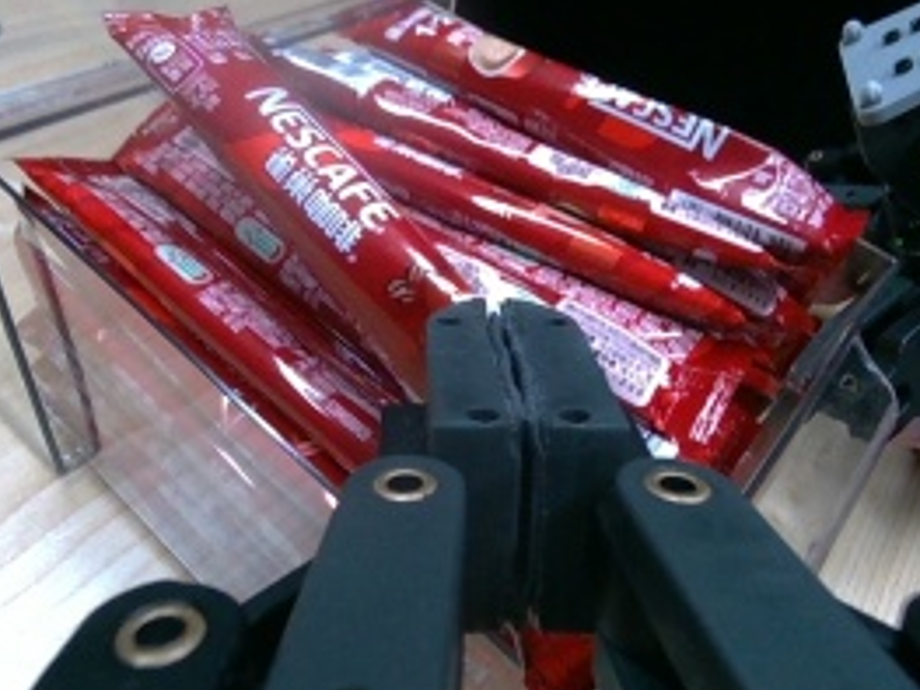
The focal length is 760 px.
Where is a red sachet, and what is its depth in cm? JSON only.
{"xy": [372, 257], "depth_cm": 11.4}
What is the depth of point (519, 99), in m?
0.192
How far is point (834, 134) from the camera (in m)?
0.335
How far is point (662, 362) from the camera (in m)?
0.147
